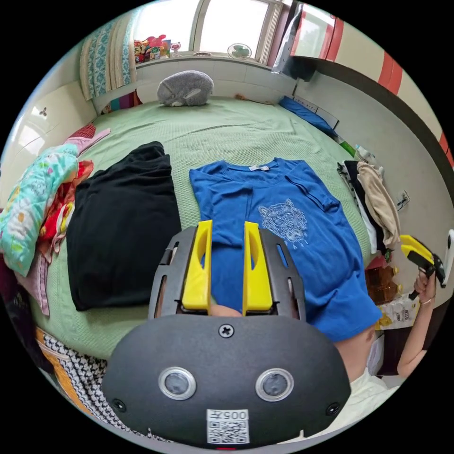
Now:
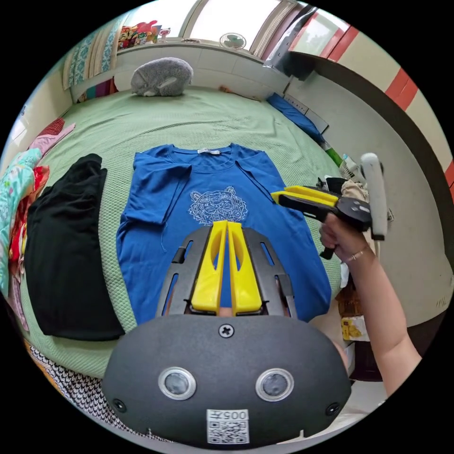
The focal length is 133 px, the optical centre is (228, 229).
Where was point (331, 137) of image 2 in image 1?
[342, 131]
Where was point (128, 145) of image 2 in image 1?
[181, 141]
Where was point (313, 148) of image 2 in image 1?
[329, 142]
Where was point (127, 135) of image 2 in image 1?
[176, 134]
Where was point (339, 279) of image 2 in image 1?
[369, 245]
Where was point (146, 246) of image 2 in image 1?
[219, 207]
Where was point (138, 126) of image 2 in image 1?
[182, 128]
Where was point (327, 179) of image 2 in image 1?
[345, 162]
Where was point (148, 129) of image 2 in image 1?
[193, 130]
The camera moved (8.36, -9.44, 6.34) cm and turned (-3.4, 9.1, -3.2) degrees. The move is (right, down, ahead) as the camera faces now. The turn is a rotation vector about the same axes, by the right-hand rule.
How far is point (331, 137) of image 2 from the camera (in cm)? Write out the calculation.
Match in image 1: (342, 131)
Lens distortion: too large to triangulate
Estimated depth: about 73.5 cm
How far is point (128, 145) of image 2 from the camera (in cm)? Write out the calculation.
Match in image 1: (181, 141)
Lens distortion: too large to triangulate
Estimated depth: about 26.5 cm
